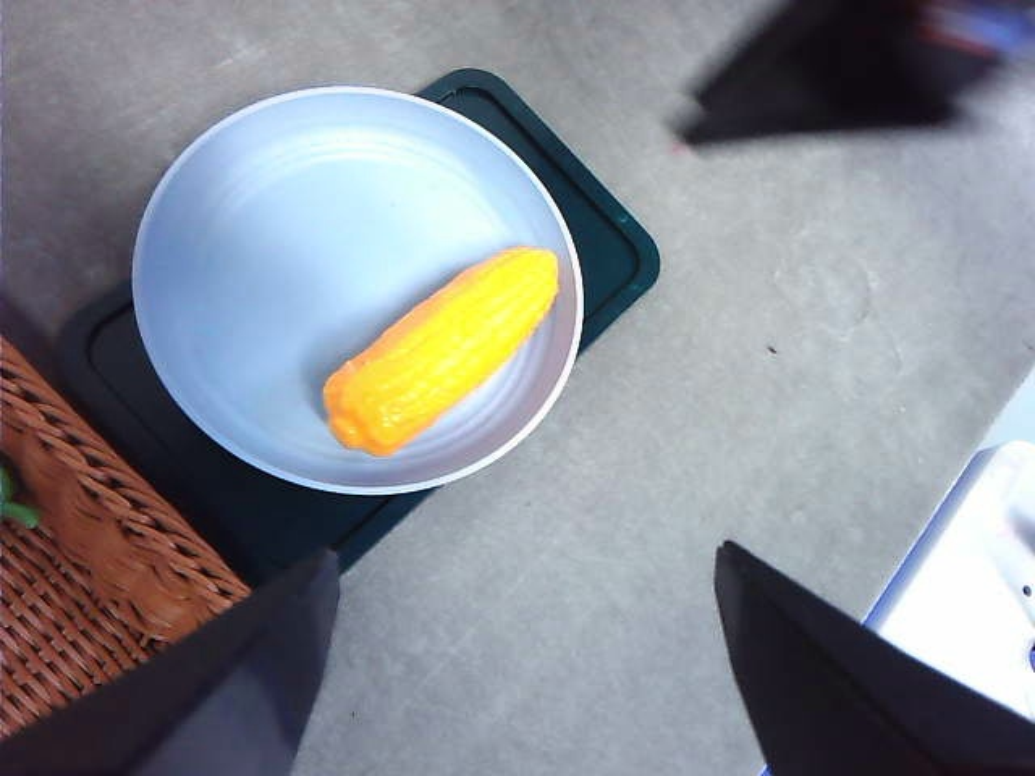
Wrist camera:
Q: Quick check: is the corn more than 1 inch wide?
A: Yes.
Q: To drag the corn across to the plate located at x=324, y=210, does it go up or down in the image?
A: Up.
